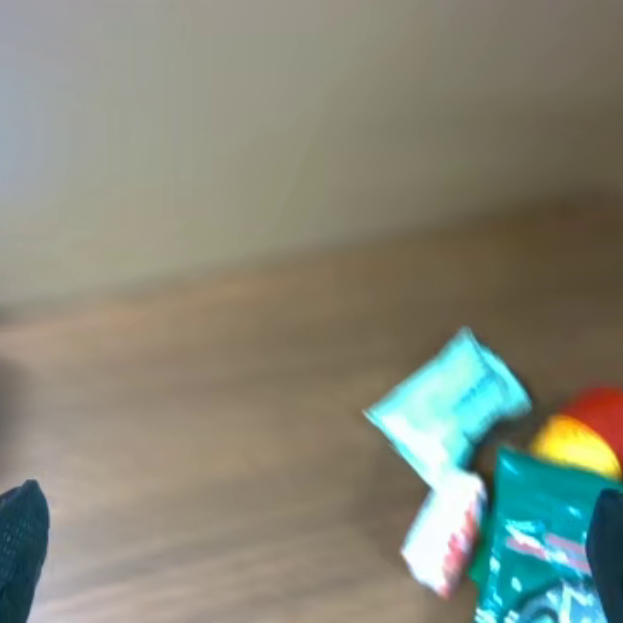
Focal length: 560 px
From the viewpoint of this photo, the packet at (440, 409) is 0.458 m away.
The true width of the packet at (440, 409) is 0.077 m.
